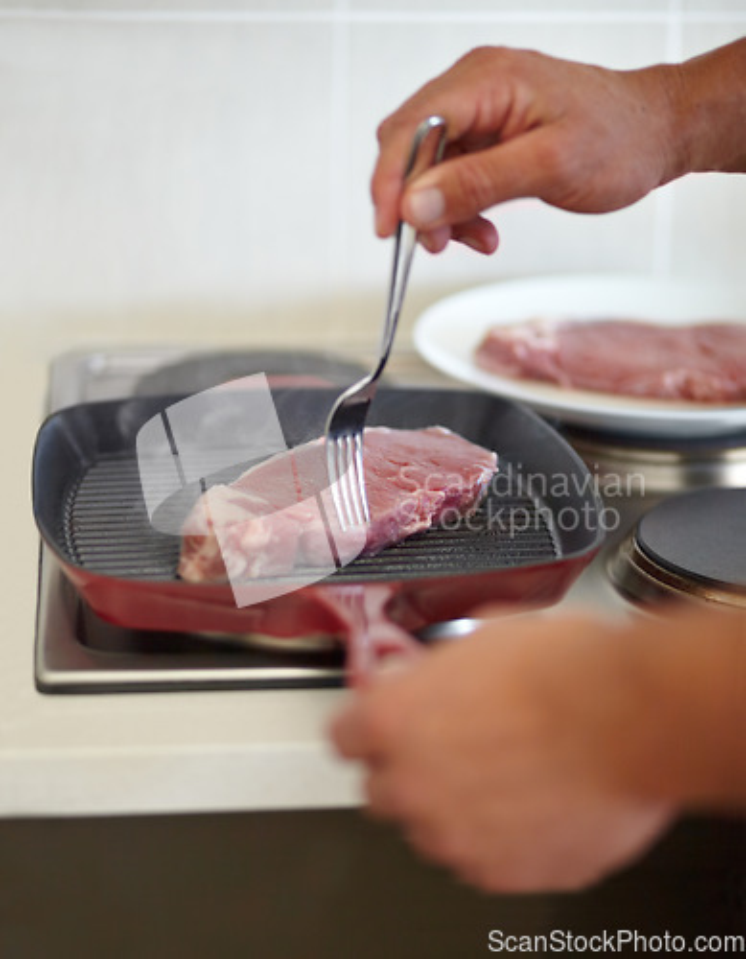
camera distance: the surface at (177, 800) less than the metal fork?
Yes.
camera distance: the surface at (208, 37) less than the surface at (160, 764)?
No.
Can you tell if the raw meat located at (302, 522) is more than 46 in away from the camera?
No.
